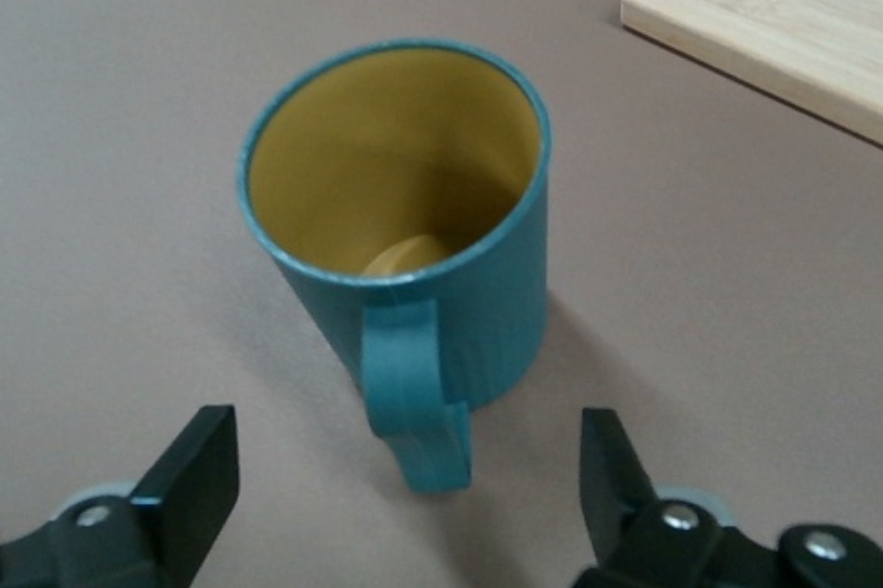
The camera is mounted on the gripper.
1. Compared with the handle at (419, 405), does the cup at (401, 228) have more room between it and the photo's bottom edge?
Yes
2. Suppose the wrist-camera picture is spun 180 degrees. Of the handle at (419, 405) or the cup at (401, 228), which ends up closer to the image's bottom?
The cup
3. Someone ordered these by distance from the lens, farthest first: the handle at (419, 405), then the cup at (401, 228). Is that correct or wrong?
Wrong
